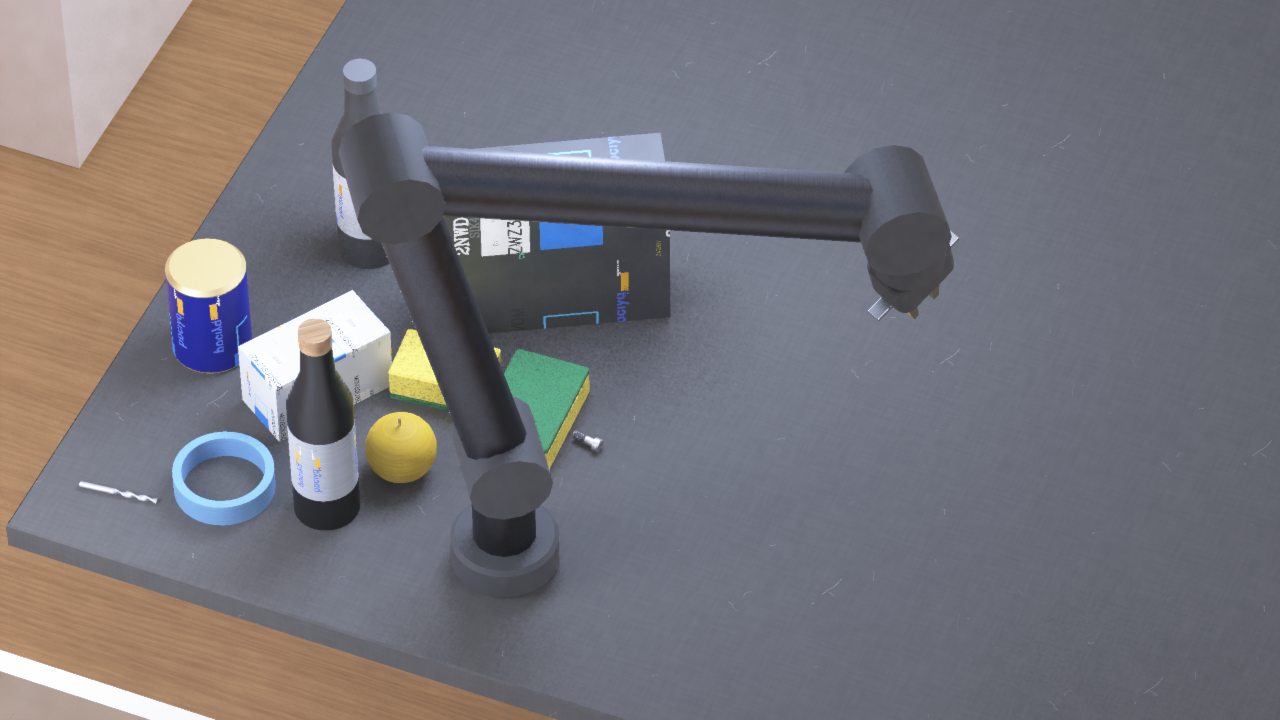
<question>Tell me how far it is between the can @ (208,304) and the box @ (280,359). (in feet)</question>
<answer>0.3 feet</answer>
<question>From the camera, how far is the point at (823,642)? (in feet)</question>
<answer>16.9 feet</answer>
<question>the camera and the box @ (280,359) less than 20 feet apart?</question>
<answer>yes</answer>
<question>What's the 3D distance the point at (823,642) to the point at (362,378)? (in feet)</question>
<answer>1.7 feet</answer>
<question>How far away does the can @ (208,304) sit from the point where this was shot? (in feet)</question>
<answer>17.4 feet</answer>
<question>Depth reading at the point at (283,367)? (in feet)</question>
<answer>17.3 feet</answer>
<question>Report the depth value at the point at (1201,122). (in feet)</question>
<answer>18.3 feet</answer>
